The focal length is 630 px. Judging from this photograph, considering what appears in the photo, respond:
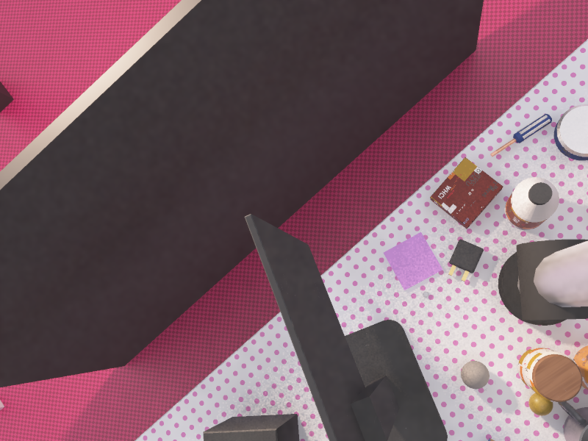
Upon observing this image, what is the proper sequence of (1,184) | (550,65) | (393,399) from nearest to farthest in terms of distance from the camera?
(1,184)
(393,399)
(550,65)

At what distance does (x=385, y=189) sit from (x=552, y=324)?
0.93 meters

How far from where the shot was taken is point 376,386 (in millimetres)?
881

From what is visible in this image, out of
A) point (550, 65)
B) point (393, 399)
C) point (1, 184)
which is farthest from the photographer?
point (550, 65)

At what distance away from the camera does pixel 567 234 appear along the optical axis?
100.9cm

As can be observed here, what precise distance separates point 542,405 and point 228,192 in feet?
2.52

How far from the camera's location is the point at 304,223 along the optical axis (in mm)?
1886

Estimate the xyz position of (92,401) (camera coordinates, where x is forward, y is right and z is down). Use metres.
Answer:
(1.952, -0.621, 0.557)

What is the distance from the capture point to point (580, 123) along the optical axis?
99.5 cm

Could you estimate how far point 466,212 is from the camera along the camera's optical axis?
3.353 feet

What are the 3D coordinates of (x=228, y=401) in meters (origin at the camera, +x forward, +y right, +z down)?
(1.089, -0.113, 0.311)

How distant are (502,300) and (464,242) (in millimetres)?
107

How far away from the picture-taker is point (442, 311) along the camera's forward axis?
3.393ft

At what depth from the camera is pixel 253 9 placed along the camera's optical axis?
91.2 cm

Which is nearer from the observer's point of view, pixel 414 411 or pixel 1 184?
pixel 1 184

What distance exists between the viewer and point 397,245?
1059mm

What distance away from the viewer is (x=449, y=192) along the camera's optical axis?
1032 millimetres

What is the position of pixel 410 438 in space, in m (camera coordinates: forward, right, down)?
(1.008, 0.185, 0.346)

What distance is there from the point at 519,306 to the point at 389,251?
0.22 meters

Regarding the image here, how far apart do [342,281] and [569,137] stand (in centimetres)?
42.8

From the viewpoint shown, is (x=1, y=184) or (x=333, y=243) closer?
(x=1, y=184)

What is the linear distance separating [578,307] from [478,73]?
1171 mm
